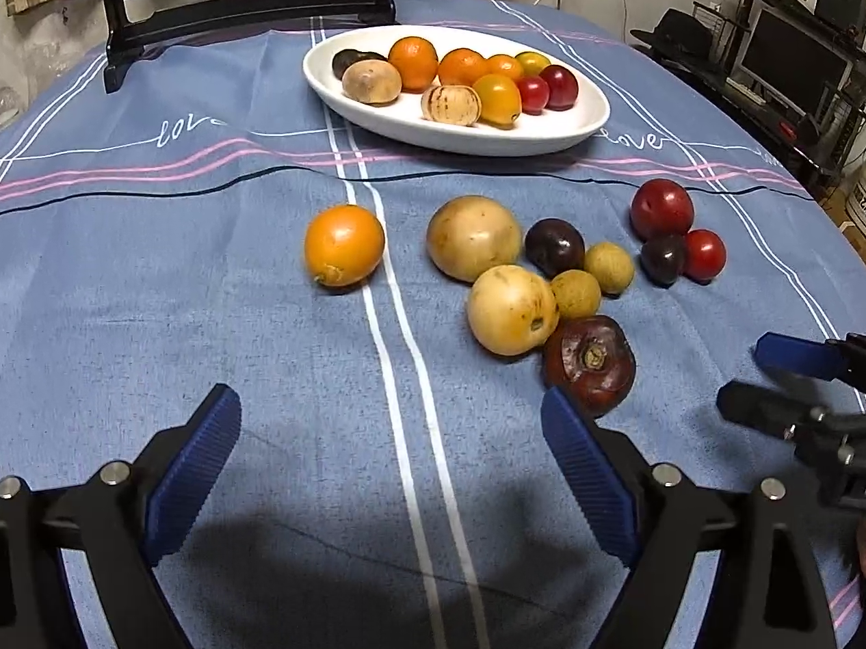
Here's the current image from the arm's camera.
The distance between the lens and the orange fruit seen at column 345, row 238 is 179 mm.
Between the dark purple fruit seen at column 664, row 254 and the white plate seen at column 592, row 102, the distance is 182 mm.
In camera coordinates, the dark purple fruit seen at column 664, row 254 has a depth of 196 mm.
